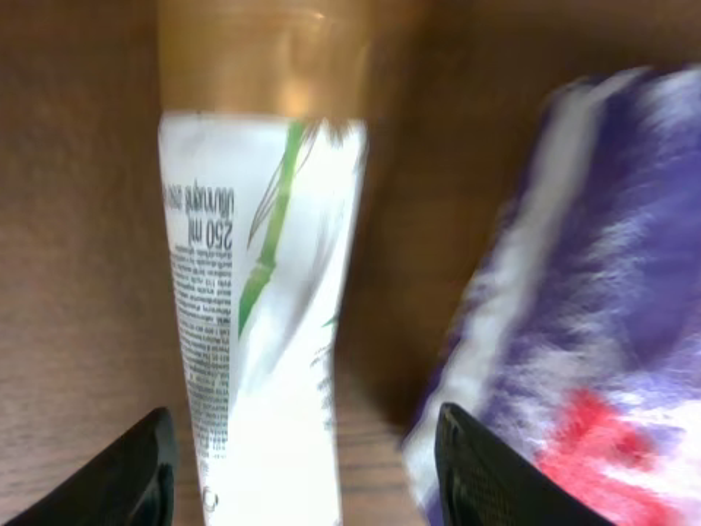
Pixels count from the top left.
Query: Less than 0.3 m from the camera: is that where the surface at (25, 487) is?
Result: yes
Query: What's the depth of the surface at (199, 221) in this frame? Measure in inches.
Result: 3.9 in
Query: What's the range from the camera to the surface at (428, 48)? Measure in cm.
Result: 14.4 cm
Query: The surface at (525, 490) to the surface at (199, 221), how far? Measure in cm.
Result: 7.7 cm
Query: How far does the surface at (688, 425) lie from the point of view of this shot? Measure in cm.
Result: 11.6 cm
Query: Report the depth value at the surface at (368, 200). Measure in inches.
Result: 6.0 in
